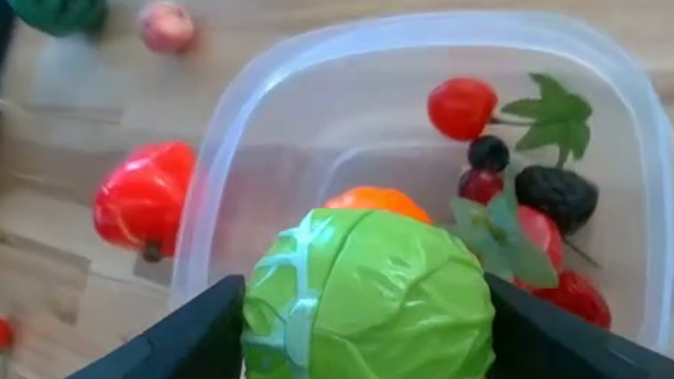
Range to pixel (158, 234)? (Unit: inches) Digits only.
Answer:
8.8
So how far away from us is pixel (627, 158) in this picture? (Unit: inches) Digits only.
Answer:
7.0
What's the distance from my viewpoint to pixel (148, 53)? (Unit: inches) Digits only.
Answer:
12.7
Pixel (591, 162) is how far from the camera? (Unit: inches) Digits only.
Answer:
7.2
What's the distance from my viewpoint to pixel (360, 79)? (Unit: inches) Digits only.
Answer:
9.2
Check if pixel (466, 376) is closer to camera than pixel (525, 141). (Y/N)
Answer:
Y
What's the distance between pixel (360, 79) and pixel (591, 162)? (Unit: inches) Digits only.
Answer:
4.3
